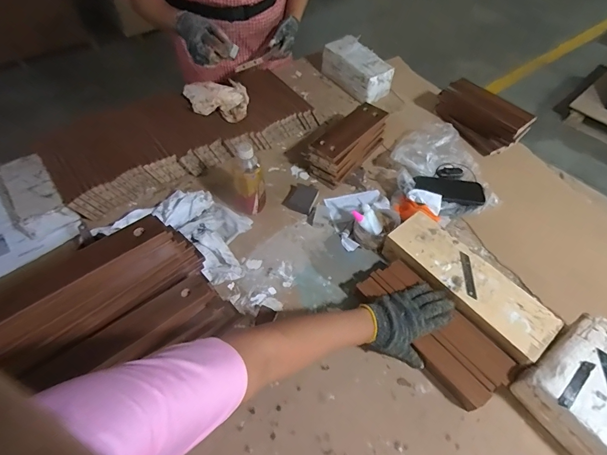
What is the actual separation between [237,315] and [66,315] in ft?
0.934

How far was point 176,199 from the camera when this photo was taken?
0.811 metres

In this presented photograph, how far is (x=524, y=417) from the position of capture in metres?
0.611

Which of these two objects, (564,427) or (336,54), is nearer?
(564,427)

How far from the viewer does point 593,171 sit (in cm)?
209.9

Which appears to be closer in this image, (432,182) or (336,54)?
(432,182)

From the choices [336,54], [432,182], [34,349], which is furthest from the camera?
[336,54]

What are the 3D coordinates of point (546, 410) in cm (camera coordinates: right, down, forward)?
(39.9, 30.0, 58.7)

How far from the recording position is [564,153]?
2163mm

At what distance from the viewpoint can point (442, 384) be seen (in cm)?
64.1

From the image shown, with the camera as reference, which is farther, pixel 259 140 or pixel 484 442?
pixel 259 140

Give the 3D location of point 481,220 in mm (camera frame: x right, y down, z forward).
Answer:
(423, -18, 842)

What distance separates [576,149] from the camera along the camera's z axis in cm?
214.2

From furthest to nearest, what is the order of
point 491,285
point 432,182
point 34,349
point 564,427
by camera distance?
point 432,182 > point 491,285 > point 564,427 > point 34,349

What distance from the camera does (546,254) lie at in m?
0.801

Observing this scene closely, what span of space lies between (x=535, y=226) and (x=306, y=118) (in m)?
0.637

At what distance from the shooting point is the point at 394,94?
111.8 cm

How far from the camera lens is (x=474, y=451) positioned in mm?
582

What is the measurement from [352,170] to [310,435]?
60.2cm

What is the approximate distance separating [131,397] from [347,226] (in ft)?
2.013

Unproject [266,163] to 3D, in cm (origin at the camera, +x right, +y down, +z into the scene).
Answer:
(-10.1, -17.8, 99.5)

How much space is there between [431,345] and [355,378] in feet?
0.509

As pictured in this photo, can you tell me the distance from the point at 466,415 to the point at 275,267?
0.441 metres
